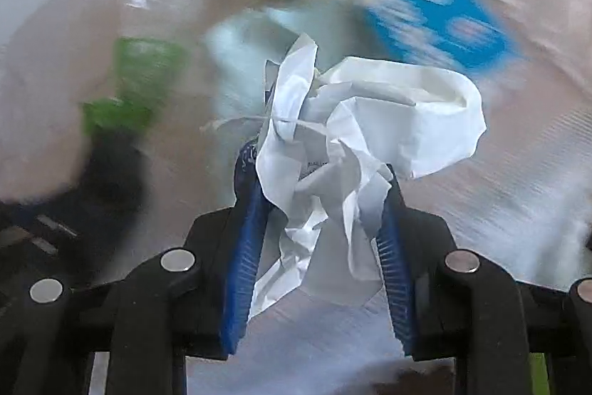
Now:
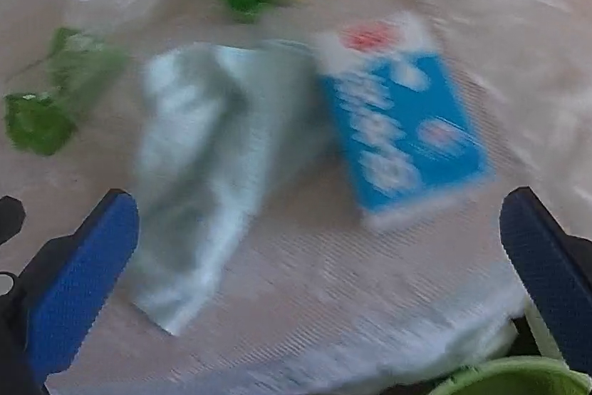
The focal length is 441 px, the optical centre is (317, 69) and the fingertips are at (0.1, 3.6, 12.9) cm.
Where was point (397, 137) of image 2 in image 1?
[435, 40]
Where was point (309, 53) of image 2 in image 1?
[345, 0]
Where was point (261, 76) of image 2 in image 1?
[310, 23]
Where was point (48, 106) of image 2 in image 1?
[124, 105]
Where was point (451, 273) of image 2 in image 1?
[507, 153]
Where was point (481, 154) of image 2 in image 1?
[508, 41]
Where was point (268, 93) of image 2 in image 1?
[319, 33]
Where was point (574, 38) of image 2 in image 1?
out of view
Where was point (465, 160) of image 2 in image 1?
[496, 48]
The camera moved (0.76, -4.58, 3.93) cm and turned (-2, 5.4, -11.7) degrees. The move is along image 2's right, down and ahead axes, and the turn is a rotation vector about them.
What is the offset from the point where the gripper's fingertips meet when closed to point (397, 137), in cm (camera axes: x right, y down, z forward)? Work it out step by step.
Same point in image 1: (435, 40)
Lens distortion: small
Without the rotation = (435, 40) rotated by (2, -5.4, 11.7) degrees = (397, 45)
Parallax in y = 45 − 137 = -92 px
Pixels from centre = 45 − 69 = -24 px
Depth = (focal length × move down − pixels from centre × move ahead) / parallax = (441 × (-4.58) − (-24) × 3.93) / (-92) = (-2019.78 − (-94.32)) / (-92) = -1925.46 / (-92) = 20.9 cm
Right of the camera = (x − centre x) × depth / focal length = (397 − 317) × 20.9 / 441 = 3.8 cm
Down from the camera = (y − centre y) × depth / focal length = (137 − 69) × 20.9 / 441 = 3.2 cm
From the fingertips = (right, down, depth) − fingertips = (3.8, 3.2, 20.9) − (0.1, 3.6, 12.9) = (3.7, -0.4, 8.0) cm
Between the fingers? no
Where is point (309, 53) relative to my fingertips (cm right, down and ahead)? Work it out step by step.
Same point in image 1: (345, 0)
Lens distortion: small
Without the rotation = (345, 0) rotated by (2, -5.4, 11.7) degrees = (319, -13)
Parallax in y = -13 − 53 = -66 px
Pixels from centre = -13 − 69 = -82 px
Depth = (focal length × move down − pixels from centre × move ahead) / parallax = (441 × (-4.58) − (-82) × 3.93) / (-66) = (-2019.78 − (-322.26)) / (-66) = -1697.52 / (-66) = 25.7 cm
Right of the camera = (x − centre x) × depth / focal length = (309 − 317) × 25.7 / 441 = -0.5 cm
Down from the camera = (y − centre y) × depth / focal length = (53 − 69) × 25.7 / 441 = -0.9 cm
From the fingertips = (right, down, depth) − fingertips = (-0.5, -0.9, 25.7) − (0.1, 3.6, 12.9) = (-0.6, -4.5, 12.8) cm
Between the fingers? no
